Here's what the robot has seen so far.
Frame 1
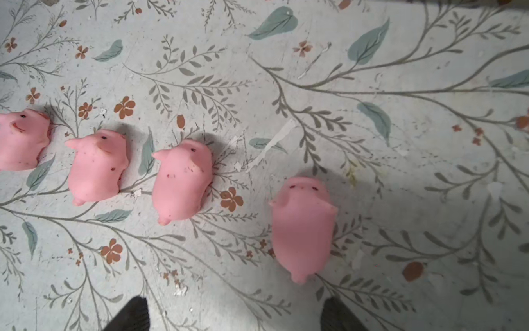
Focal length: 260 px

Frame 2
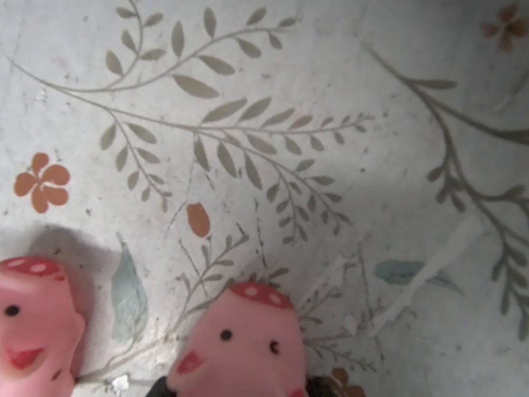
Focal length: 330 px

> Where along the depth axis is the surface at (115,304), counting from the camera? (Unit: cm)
9.6
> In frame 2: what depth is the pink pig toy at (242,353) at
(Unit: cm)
7.2
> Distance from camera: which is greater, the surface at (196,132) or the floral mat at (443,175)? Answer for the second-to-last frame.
surface at (196,132)
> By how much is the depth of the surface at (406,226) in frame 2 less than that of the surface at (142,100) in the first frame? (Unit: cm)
9.1
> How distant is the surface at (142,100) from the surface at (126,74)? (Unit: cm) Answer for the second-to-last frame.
2.6
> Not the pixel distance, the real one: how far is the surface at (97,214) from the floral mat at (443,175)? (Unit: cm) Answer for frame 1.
21.3
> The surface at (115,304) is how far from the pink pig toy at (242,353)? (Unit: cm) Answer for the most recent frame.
4.7
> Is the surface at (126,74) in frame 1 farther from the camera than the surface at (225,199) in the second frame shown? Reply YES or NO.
YES.
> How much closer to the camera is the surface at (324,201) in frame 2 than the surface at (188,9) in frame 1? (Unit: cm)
9.9
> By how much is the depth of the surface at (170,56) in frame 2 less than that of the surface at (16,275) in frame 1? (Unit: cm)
8.3
